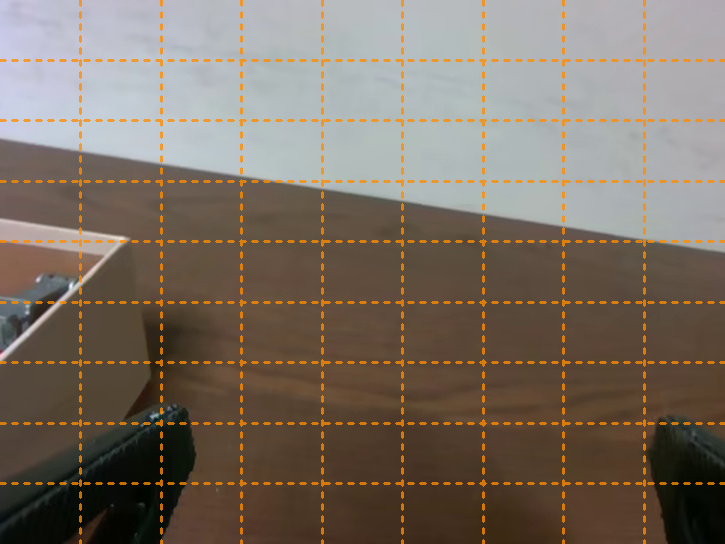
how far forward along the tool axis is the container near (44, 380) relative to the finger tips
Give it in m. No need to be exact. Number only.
0.10
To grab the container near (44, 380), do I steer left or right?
left
